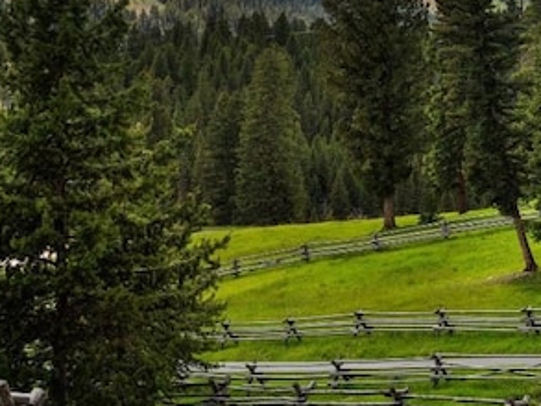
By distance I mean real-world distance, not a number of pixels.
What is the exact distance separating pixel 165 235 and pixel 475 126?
21.7m

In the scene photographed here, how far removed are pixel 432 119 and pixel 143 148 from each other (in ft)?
130

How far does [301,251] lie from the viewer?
53.1 metres

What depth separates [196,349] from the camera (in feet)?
71.3

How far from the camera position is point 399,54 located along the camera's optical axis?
5118cm

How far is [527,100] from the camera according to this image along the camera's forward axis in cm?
3824

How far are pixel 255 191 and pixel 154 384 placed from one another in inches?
2175

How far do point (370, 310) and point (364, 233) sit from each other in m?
16.0

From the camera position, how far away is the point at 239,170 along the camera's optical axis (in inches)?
3011

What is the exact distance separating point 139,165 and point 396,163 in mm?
33015

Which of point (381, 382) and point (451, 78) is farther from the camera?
point (451, 78)

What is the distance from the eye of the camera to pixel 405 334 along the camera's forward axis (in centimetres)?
3517

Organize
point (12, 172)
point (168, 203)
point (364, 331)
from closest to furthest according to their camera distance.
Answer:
point (12, 172), point (168, 203), point (364, 331)

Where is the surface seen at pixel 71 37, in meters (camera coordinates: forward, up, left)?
(19.43, 3.45, 4.13)

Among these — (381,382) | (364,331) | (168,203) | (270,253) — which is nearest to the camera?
(168,203)

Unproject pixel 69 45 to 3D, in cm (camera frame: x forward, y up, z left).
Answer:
(1961, 332, 420)

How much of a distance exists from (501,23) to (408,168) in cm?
1463

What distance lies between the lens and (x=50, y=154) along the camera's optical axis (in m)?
19.2

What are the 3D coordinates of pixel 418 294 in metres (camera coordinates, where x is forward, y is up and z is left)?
(41.53, -4.13, -6.68)

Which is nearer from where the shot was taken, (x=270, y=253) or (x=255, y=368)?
(x=255, y=368)

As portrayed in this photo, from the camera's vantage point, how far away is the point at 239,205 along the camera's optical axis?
75769mm

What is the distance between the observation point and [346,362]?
30710 mm

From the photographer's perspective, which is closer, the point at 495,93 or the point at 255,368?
the point at 255,368
